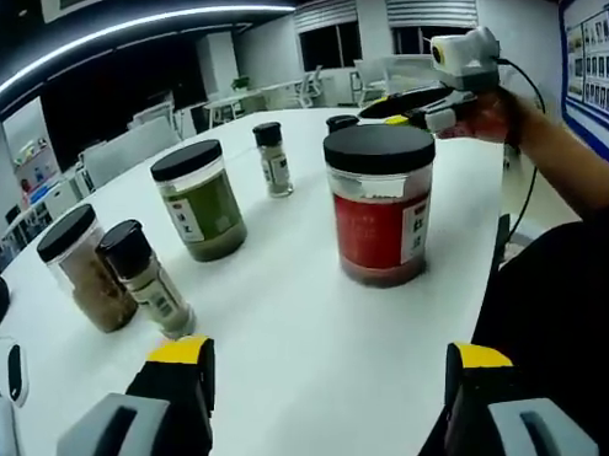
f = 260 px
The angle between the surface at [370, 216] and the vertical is 1°.
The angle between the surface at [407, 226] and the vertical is 0°.
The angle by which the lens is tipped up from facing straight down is 56°.
